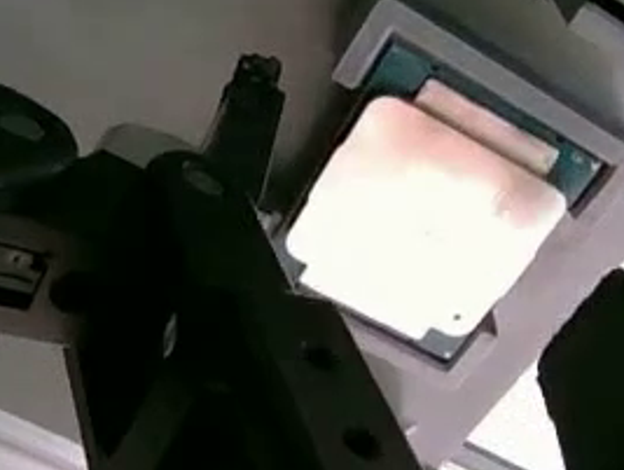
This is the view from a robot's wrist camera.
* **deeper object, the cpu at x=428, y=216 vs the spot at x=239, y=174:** cpu at x=428, y=216
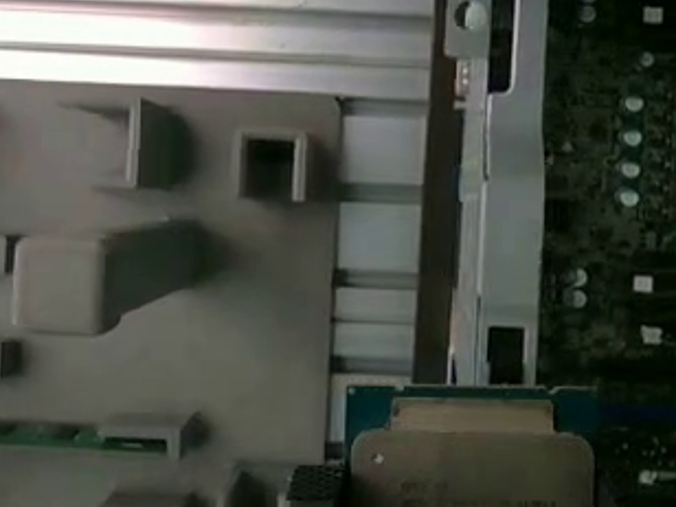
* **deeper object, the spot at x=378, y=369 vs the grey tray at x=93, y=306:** spot at x=378, y=369
